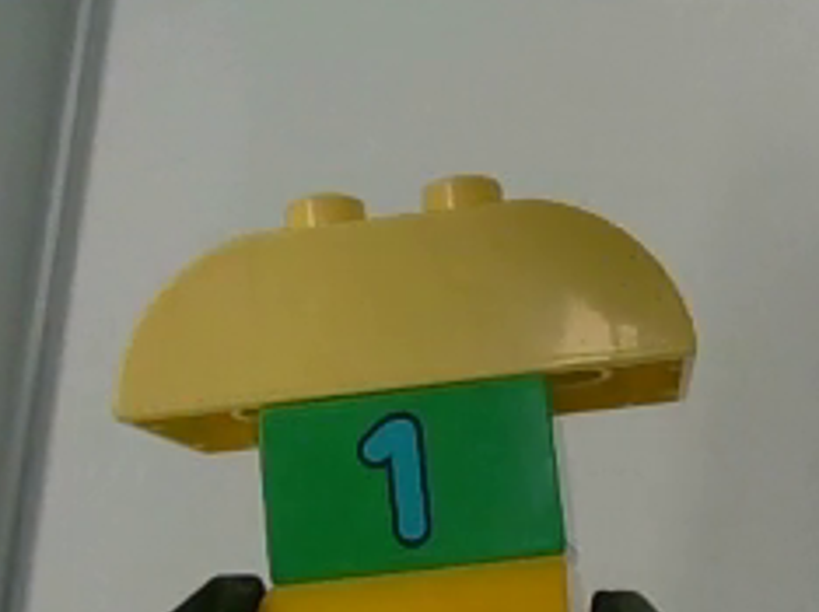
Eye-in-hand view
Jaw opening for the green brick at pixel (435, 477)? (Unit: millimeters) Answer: 19 mm
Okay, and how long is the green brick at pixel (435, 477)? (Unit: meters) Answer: 0.030 m
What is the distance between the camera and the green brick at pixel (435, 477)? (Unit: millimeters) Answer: 143 mm
